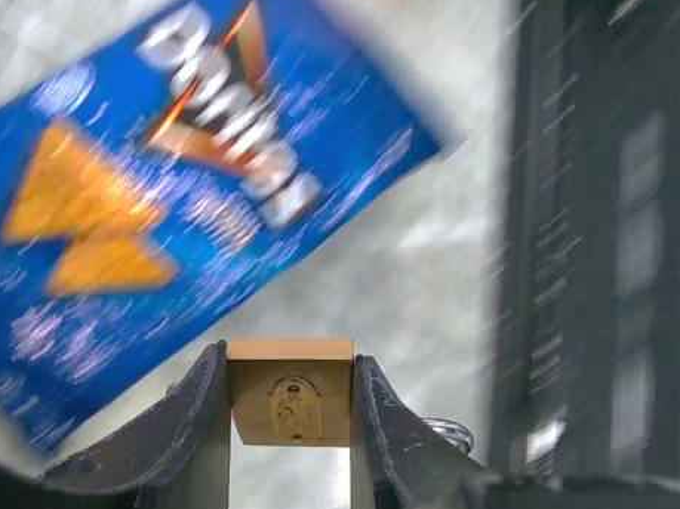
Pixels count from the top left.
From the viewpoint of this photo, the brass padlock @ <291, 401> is 0.106 m away.
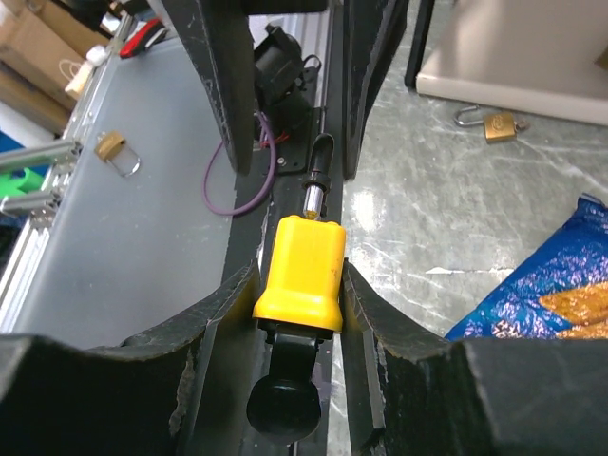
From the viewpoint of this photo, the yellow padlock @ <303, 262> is 0.116 m away.
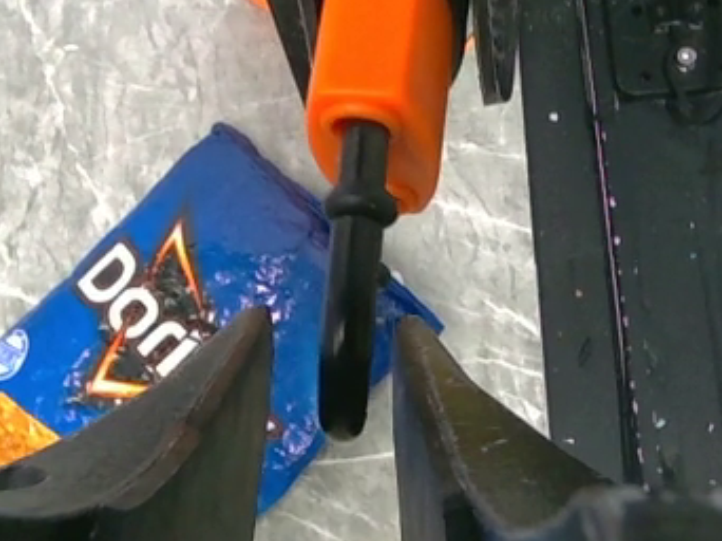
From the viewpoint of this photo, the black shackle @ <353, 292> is 0.110 m away.
